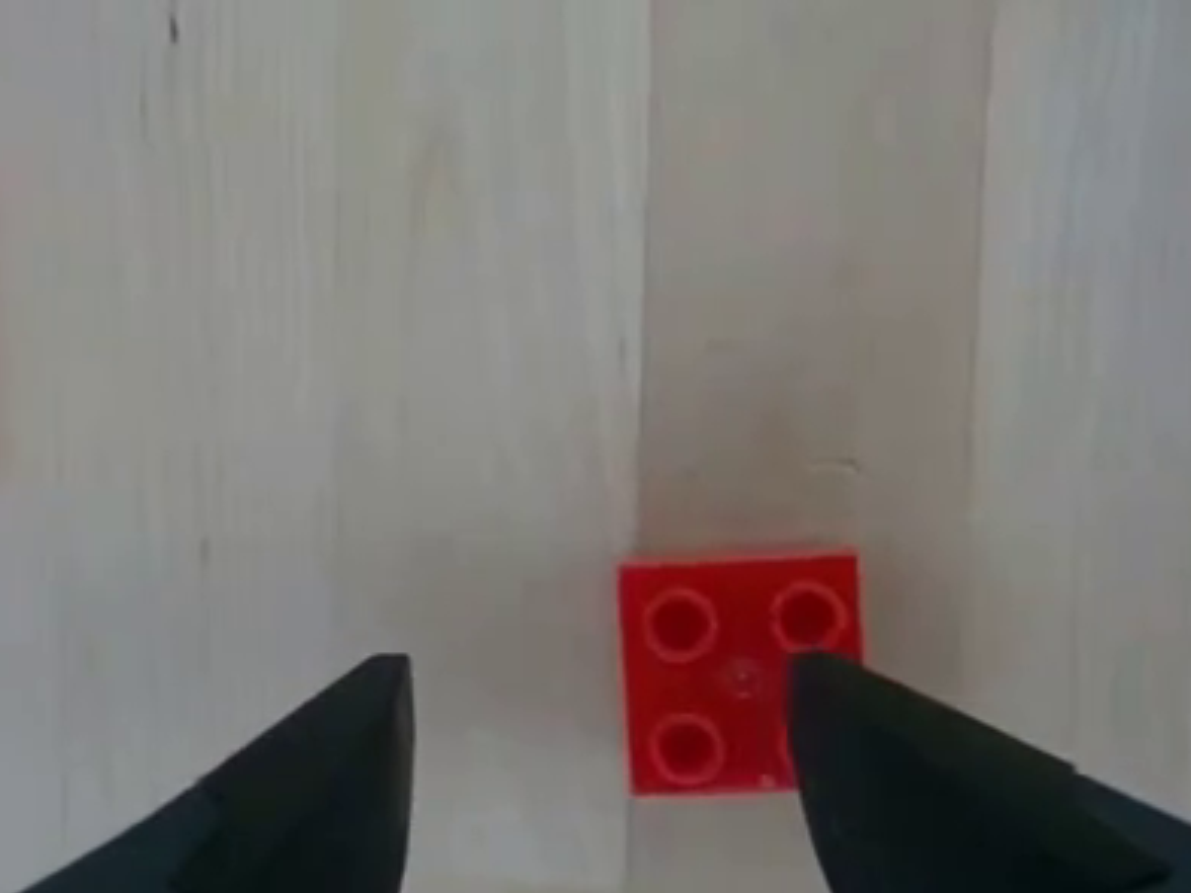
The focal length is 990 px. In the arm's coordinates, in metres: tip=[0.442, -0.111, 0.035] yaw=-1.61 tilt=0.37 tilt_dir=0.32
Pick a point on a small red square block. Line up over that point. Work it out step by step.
Small red square block: pixel (718, 615)
Where the gripper would land: (614, 679)
Error right in the image ≈ 0.013 m
Error up in the image ≈ 0.009 m
Image right, in the arm's axes = (cos(yaw), sin(yaw)) = (cos(-1.61), sin(-1.61)) = (-0.039, -0.999)
Image up, in the arm's axes = (-sin(yaw), cos(yaw)) = (0.999, -0.039)
Move = error right * image right + error up * image up = 0.013 * (-0.039, -0.999) + 0.009 * (0.999, -0.039) = (0.008, -0.013) m
Target = tip + move = (0.442, -0.111) + (0.008, -0.013) = (0.450, -0.124) m
Distance to move = sqrt(0.008^2 + (-0.013)^2) = 0.015 m
Lined up already (within 0.02 m)? 0.015 < 0.02, so yes
